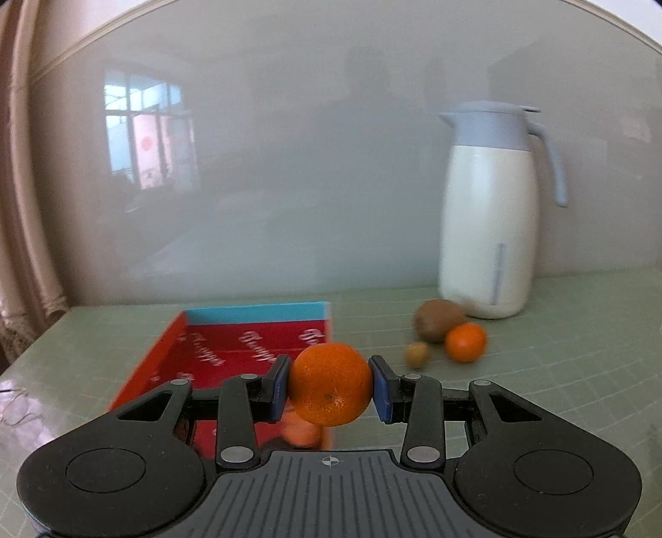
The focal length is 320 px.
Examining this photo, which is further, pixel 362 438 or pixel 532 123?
pixel 532 123

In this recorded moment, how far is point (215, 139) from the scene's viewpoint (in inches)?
16.65

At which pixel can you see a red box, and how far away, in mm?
(229, 350), 340 mm

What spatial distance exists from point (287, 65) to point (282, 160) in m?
0.14

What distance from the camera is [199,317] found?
32.9 cm

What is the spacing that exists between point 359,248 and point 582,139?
17.19 inches

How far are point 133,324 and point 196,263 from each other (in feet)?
0.48

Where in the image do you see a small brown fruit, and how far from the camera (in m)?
(417, 353), 0.286 m

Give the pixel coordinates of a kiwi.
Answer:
[437, 319]

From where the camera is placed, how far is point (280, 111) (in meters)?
0.41

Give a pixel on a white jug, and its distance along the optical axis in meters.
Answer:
(488, 231), 0.324 meters

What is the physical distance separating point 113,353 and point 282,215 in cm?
31.1

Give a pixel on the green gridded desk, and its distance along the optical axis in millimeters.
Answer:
(565, 375), 245 millimeters

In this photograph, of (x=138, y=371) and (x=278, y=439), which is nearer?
(x=278, y=439)

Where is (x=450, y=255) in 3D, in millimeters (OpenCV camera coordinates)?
(146, -18, 371)

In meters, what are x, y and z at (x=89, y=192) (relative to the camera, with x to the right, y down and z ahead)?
(-0.445, -0.148, 0.453)

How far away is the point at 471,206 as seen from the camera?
32.9cm

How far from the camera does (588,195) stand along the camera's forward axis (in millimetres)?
408

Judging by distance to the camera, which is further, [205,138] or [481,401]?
[205,138]

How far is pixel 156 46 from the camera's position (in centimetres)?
36.5

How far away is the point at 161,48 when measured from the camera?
367 millimetres

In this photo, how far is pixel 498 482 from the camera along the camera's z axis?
0.149 ft

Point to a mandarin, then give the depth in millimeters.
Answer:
(330, 384), 119 millimeters
